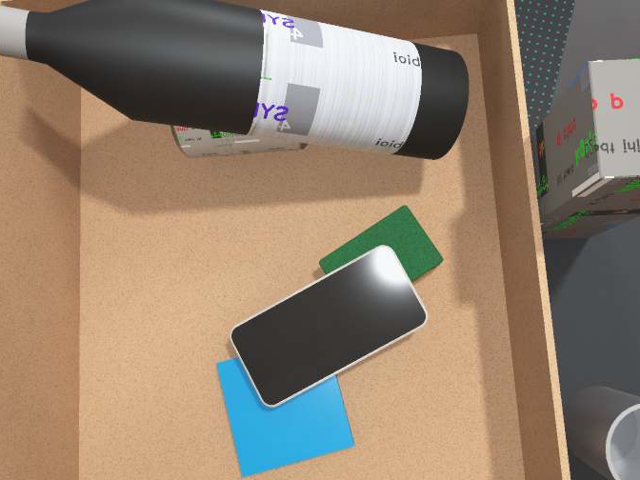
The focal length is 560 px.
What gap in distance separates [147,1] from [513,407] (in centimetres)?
41.9

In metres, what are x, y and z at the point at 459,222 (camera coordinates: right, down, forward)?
(0.128, -0.016, 0.507)

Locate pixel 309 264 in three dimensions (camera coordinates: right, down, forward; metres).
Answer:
(-0.010, 0.022, 0.518)

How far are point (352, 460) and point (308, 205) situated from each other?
0.757 feet

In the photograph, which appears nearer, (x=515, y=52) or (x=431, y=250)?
(x=515, y=52)

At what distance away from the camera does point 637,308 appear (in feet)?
1.579

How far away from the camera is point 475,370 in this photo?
48.6cm

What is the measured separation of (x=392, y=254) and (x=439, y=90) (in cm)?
13.7

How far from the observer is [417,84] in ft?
1.318

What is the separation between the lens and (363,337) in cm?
46.5

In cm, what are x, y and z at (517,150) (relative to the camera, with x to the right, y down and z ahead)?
(14.8, -6.7, 41.1)

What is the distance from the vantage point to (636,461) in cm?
44.1

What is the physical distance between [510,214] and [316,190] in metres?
0.179

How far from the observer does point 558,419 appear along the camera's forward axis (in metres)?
0.364

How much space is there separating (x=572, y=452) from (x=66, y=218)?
19.44 inches

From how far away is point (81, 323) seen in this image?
536mm

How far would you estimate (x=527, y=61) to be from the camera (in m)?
0.525

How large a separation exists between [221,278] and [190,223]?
0.061 metres

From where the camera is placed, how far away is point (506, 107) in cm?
43.7
